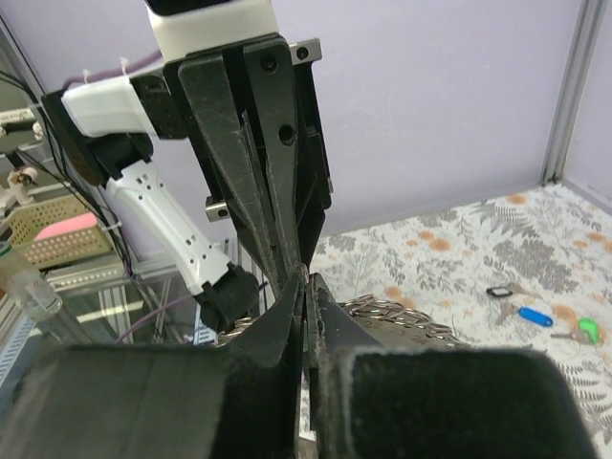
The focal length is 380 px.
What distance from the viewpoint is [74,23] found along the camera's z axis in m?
0.590

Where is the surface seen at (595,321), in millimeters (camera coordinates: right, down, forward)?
(429, 132, 555)

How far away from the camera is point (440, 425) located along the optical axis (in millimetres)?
30

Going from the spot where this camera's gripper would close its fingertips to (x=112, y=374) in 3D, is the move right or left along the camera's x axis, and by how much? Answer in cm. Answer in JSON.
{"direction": "left", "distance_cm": 1.7}

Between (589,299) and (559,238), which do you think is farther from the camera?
(559,238)

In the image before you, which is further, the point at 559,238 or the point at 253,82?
the point at 559,238

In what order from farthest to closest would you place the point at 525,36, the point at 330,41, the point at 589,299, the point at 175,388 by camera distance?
the point at 525,36
the point at 330,41
the point at 589,299
the point at 175,388

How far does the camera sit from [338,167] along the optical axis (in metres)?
0.820

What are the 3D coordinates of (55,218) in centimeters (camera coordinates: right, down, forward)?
(-72.0, -4.3, 105.3)

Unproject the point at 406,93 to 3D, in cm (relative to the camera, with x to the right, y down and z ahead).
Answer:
(19.6, -28.2, 74.8)

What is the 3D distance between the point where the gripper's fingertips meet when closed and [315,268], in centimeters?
60.6

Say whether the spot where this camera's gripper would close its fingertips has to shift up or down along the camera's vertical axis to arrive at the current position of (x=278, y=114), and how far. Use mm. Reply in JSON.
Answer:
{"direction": "up", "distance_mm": 73}

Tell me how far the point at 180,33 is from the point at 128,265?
78.1cm

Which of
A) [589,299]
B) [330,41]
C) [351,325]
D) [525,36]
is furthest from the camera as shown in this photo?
[525,36]

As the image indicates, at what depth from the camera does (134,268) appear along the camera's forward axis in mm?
843

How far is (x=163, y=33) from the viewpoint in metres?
0.150

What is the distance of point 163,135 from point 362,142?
1.779 feet

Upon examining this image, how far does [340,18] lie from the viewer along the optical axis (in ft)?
2.144

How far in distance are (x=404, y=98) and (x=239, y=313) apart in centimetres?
53.0

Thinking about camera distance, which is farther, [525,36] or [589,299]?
[525,36]

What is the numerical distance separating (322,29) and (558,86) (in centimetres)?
52.7

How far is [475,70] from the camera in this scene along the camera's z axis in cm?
74.3

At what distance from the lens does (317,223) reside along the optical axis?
221 millimetres

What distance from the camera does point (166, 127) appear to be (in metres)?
0.308

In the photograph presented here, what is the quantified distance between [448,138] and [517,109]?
6.23 inches

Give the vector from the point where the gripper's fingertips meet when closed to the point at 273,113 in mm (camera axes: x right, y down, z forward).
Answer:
(-16, -74, 21)

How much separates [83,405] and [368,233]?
2.610 feet
